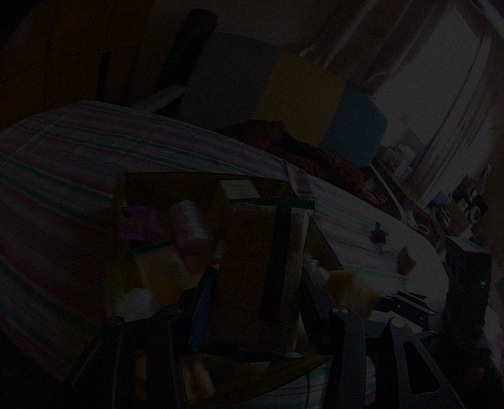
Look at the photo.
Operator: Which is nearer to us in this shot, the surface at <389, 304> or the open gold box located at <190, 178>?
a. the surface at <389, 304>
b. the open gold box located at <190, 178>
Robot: a
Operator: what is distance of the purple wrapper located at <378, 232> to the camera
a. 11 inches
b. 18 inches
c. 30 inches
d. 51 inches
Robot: b
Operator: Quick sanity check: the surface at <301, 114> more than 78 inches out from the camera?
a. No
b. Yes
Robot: a
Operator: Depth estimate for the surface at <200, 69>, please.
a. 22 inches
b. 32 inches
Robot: b
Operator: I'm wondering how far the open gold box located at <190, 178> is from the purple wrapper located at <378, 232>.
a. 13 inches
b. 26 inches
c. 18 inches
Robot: c
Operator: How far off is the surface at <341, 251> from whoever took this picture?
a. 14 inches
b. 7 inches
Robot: a
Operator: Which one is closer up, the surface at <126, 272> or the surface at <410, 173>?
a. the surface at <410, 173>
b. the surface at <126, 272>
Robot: b
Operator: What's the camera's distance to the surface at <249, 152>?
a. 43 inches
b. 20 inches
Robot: b
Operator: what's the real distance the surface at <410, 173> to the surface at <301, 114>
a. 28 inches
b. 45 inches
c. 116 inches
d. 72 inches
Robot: b
